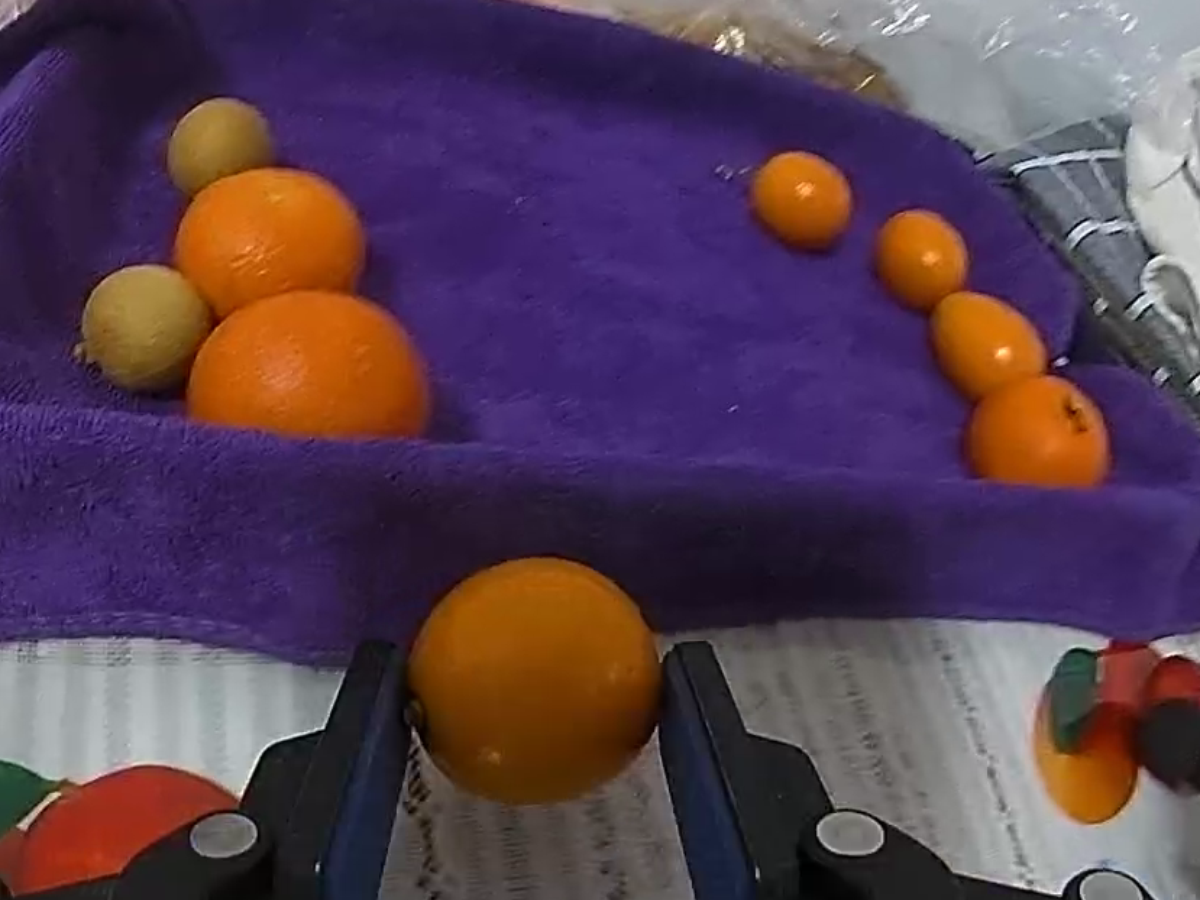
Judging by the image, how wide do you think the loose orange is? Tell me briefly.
A gripper closing on the loose orange needs an opening of about 0.03m.
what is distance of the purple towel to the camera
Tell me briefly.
Along the camera's viewing axis, the purple towel is 0.22m out.
